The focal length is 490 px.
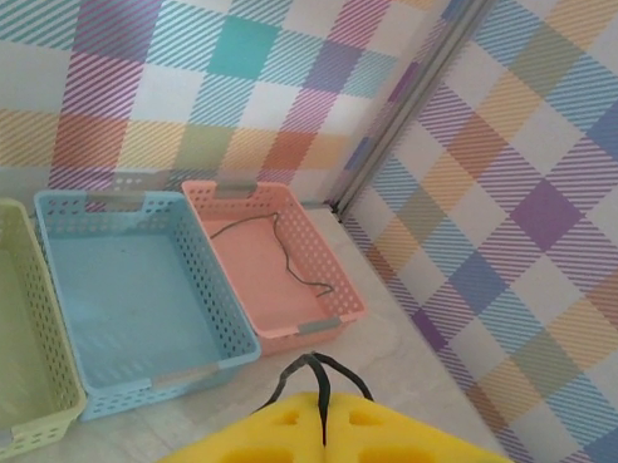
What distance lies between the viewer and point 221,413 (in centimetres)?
61.7

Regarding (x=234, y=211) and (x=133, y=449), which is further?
(x=234, y=211)

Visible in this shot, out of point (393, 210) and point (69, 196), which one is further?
point (393, 210)

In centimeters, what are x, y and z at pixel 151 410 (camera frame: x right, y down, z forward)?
(-18.5, 21.1, 58.0)

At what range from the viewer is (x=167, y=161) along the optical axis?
77.6cm

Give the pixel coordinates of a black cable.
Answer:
(324,384)

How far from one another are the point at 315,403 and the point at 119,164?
719 millimetres

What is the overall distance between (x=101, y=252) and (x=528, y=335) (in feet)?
2.27

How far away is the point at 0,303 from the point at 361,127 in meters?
0.67

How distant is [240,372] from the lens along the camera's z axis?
2.214ft

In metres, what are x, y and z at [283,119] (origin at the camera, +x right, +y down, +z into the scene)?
(-0.043, -0.189, 0.838)

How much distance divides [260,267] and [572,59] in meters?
0.59

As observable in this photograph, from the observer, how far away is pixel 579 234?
753 millimetres

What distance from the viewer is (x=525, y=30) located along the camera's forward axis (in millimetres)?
790

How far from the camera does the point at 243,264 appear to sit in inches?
32.14

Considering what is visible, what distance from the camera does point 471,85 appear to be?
34.33 inches

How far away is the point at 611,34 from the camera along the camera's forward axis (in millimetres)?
699

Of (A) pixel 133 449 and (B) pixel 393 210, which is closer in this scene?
(A) pixel 133 449
